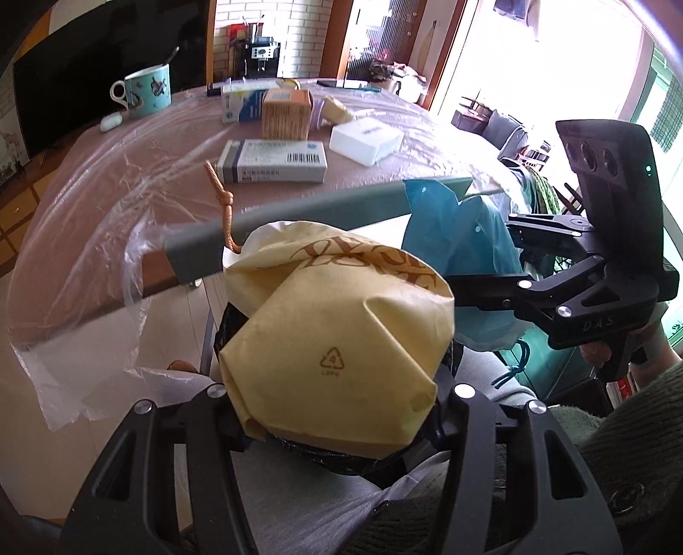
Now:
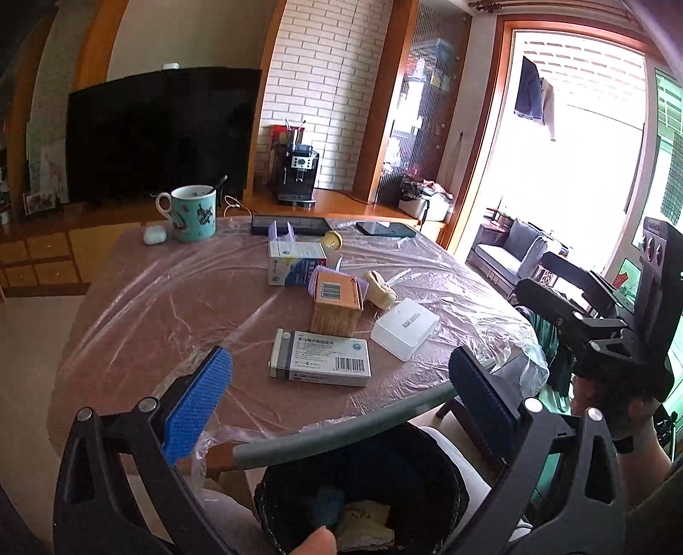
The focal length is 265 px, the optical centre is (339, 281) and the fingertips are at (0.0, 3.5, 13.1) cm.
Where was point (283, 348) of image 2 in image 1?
[232, 153]
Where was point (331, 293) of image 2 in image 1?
[281, 97]
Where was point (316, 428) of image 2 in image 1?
[261, 208]
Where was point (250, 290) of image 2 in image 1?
[204, 131]
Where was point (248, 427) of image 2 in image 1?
[187, 222]
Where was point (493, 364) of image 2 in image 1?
[468, 183]
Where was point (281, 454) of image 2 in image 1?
[219, 235]
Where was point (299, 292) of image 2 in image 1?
[254, 124]
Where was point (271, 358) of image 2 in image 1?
[218, 161]
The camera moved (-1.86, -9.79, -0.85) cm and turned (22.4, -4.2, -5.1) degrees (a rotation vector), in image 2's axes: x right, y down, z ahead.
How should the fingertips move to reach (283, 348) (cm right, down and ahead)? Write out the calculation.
Match in image 1: (232, 153)
Lens distortion: too large to triangulate
Estimated depth ~ 24.1 cm
Right of the camera ~ -5.2 cm
Down from the camera ~ 6.4 cm
From the fingertips = (right, down, depth) - fingertips = (-5.2, 6.4, 24.1) - (0.0, 3.5, 13.1) = (-5.2, 2.9, 11.0) cm
Is that point where the fingertips would close? no
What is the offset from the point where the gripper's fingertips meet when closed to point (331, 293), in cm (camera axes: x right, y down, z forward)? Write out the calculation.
Match in image 1: (281, 97)
Lens distortion: too large to triangulate
Estimated depth ~ 26.4 cm
Right of the camera = (x - centre x) * depth / focal length = (331 - 339) * 26.4 / 265 = -0.8 cm
Down from the camera = (y - centre y) * depth / focal length = (293 - 281) * 26.4 / 265 = 1.2 cm
From the fingertips = (right, down, depth) - fingertips = (-0.8, 1.2, 26.4) - (0.0, 3.5, 13.1) = (-0.8, -2.3, 13.3) cm
Is that point where the fingertips would close? no
